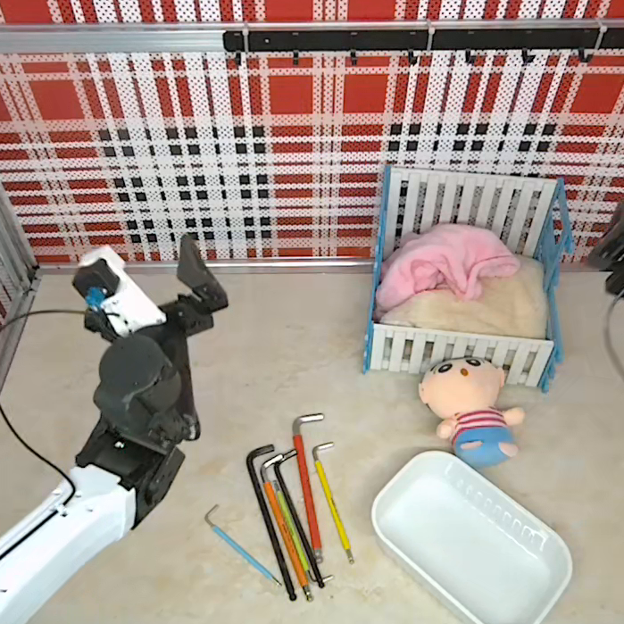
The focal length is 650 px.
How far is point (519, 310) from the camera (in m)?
1.05
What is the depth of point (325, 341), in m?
1.15
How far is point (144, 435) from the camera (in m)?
0.58
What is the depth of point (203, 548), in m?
0.90
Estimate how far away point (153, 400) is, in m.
0.57
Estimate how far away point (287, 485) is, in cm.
95.2
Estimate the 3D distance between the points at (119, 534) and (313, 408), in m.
0.49
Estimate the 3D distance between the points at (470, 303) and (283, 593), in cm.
51.9
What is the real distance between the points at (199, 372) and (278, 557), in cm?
34.0
